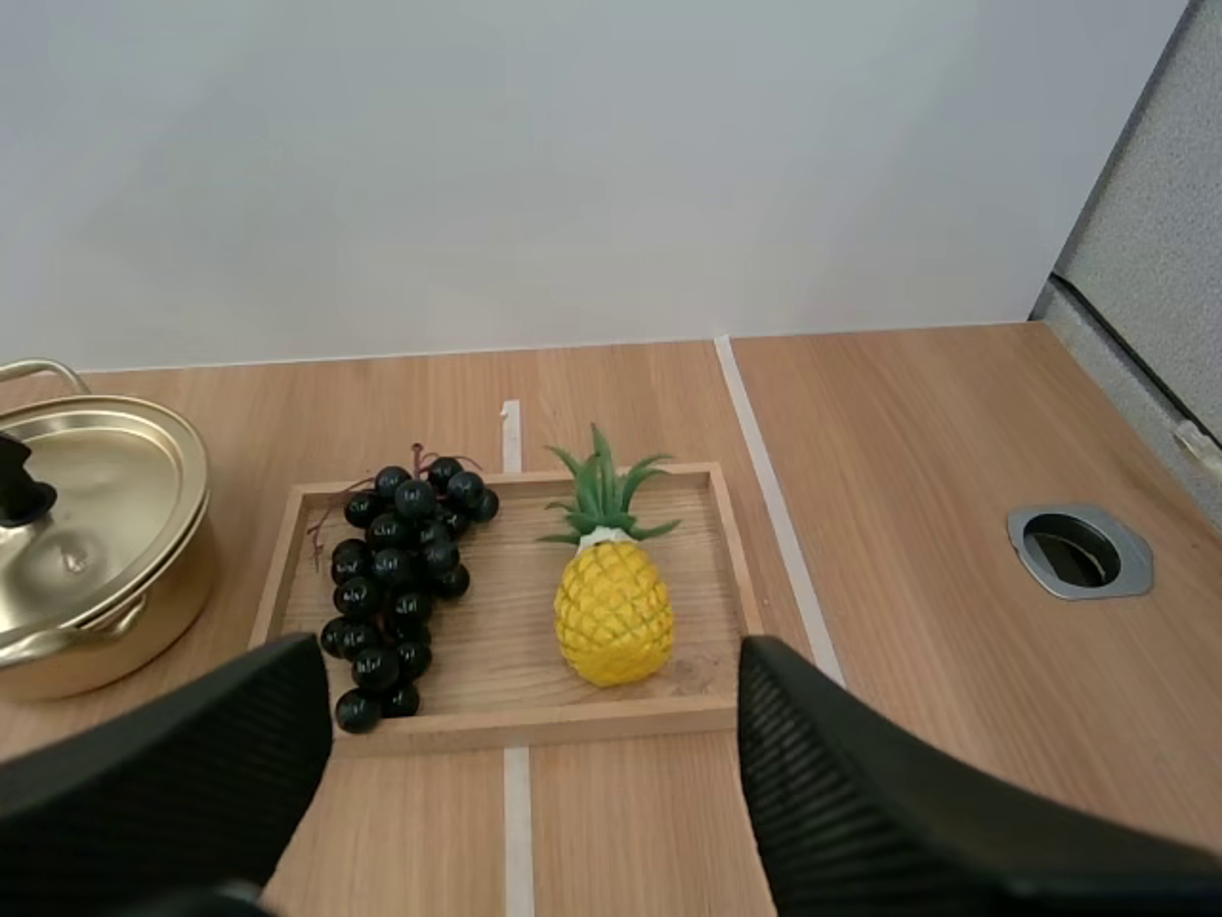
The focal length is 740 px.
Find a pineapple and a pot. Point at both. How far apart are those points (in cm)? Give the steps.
Pineapple: at (613, 600), depth ~ 34.0 cm
Pot: at (107, 549), depth ~ 34.9 cm
Difference in the image plane ~ 24.2 cm
Depth difference = 34.9 - 34.0 = 0.9 cm
Straight-line distance = sqrt(difference in the image plane**2 + depth difference**2) = sqrt(24.2**2 + 0.9**2) = 24.2 cm
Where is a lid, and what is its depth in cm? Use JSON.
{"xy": [107, 497], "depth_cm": 36.8}
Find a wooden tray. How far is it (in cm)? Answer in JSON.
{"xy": [499, 686], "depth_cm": 37.2}
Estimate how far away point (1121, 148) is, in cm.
49.9
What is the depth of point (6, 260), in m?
0.474
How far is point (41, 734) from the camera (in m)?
0.360
